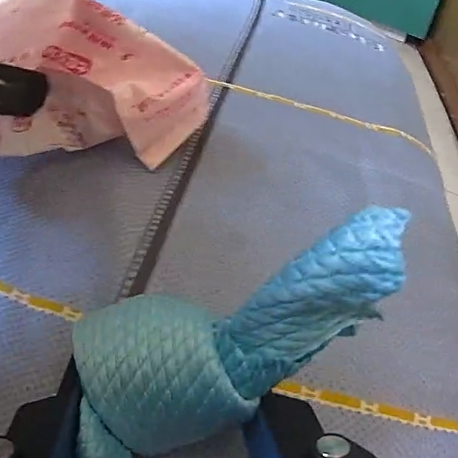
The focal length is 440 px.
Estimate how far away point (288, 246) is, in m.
0.16
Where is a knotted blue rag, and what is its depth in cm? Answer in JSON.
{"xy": [167, 384], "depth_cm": 9.6}
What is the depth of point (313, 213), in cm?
17.3
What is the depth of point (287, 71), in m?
0.24
